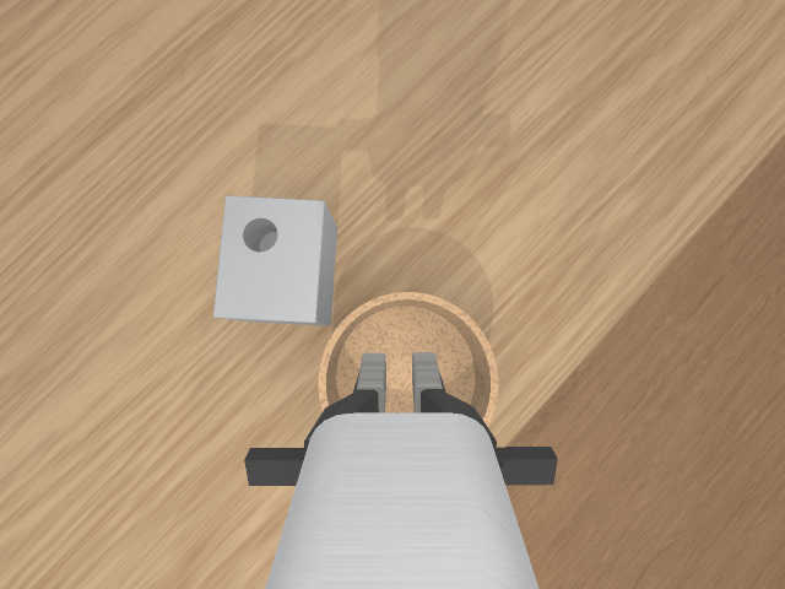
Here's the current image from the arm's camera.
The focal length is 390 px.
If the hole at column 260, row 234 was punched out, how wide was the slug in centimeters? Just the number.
1.9

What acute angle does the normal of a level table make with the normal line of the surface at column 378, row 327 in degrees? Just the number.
0

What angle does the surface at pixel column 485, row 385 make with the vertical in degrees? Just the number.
2

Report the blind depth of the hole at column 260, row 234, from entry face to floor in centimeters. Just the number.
2.8

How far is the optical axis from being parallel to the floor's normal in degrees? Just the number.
6

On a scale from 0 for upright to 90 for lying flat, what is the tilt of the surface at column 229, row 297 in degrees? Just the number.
90

